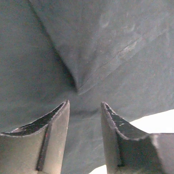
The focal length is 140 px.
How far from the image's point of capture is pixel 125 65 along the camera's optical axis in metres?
0.20

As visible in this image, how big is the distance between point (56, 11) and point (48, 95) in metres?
0.09

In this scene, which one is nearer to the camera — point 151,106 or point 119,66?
point 119,66

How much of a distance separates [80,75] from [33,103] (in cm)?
6.1

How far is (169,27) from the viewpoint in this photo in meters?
0.21

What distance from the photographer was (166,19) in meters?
0.20

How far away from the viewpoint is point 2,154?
0.05 meters

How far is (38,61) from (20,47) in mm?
20

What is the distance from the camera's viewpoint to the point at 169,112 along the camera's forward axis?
14.83 inches

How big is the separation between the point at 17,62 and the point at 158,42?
20.1 centimetres

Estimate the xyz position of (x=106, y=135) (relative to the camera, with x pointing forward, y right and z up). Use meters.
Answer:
(0.103, 0.014, -0.035)

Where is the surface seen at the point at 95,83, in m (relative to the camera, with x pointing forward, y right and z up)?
(0.188, 0.011, 0.005)

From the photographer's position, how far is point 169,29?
21.4cm

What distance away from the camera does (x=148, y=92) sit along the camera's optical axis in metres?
0.27

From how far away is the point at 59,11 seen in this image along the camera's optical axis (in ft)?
0.41

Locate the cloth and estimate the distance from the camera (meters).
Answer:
[120,47], 0.179 meters

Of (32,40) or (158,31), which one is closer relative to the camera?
(32,40)

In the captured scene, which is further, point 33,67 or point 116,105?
point 116,105
